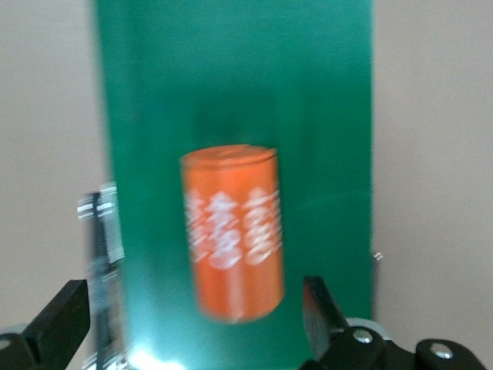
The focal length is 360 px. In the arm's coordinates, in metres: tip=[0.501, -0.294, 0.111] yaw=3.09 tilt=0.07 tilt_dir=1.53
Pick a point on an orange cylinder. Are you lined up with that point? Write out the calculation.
Orange cylinder: at (230, 180)
Where the gripper would land: (202, 256)
Error right in the picture ≈ 0.016 m
Error up in the picture ≈ 0.044 m
Picture right, in the arm's axes = (cos(yaw), sin(yaw)) = (cos(3.09), sin(3.09)) = (-0.999, 0.052)
Picture up, in the arm's axes = (-sin(yaw), cos(yaw)) = (-0.052, -0.999)
Move = error right × picture right + error up × picture up = 0.016 × (-0.999, 0.052) + 0.044 × (-0.052, -0.999) = (-0.018, -0.043) m
New position = tip + move = (0.501, -0.294) + (-0.018, -0.043) = (0.483, -0.337) m
Distance to move = √((-0.018)² + (-0.043)²) = 0.047 m
Lined up (within 0.02 m)? 0.047 ≥ 0.02, so no
